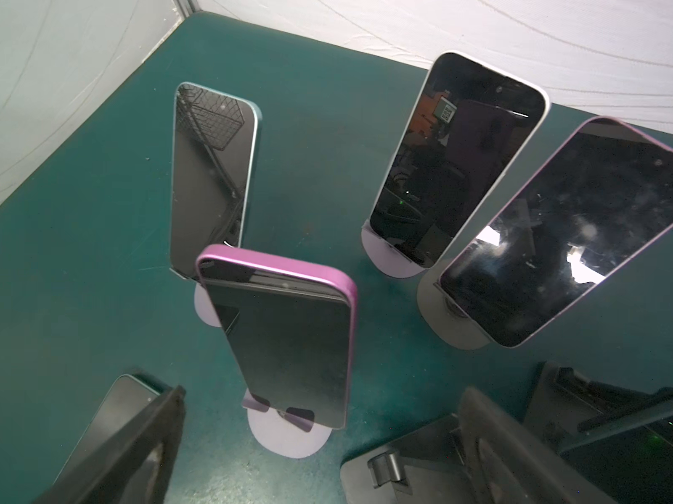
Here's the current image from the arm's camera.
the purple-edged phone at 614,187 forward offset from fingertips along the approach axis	104 millimeters
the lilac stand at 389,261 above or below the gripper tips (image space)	above
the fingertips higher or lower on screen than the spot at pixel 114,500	higher
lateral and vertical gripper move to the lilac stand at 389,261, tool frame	right: 77 millimeters, down: 68 millimeters
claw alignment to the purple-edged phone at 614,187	right: 180 millimeters, up: 38 millimeters
